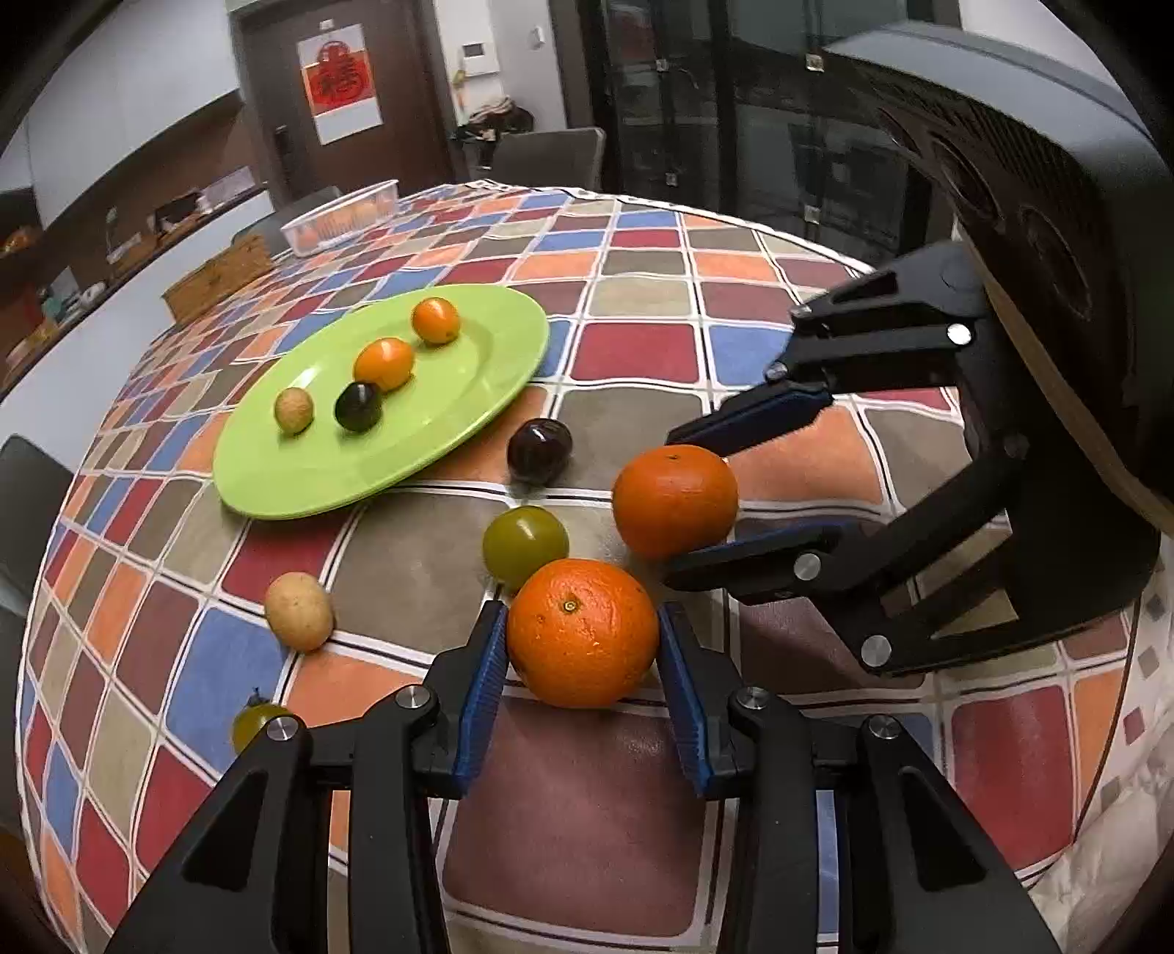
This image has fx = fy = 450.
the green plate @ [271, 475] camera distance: 20 cm
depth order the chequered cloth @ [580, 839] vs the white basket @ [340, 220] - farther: The white basket
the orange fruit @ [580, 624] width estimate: 4 cm
